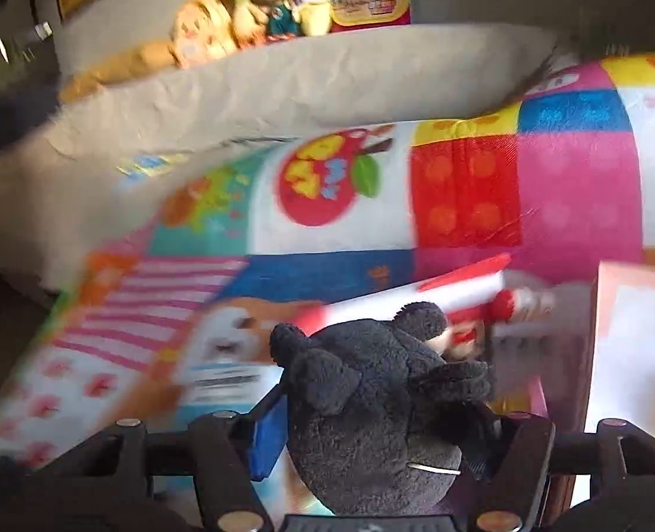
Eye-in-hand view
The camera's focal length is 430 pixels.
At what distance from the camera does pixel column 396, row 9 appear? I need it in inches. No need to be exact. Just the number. 40
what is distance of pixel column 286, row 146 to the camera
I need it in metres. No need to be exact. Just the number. 0.52
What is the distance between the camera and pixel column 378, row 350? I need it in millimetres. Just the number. 110
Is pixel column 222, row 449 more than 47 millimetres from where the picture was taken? Yes.
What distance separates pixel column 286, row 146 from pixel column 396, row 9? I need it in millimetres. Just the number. 777
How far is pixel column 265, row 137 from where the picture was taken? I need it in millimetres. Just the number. 1205
